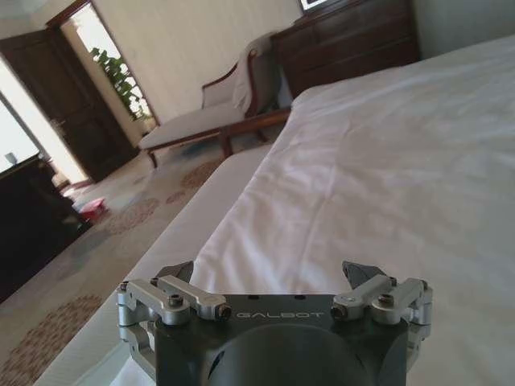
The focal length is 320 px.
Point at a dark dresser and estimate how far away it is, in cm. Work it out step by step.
Pixel: (352, 38)
Edges: (278, 60), (413, 20)
Apparent span = sqrt((413 - 278)**2 + (60 - 20)**2) = 141 px
Real span ~ 113.7 cm
Depth = focal length * real span / apparent span = 320 * 113.7 / 141 = 258.0 cm
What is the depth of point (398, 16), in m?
2.44
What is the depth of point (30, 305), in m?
2.19
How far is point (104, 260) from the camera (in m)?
2.34
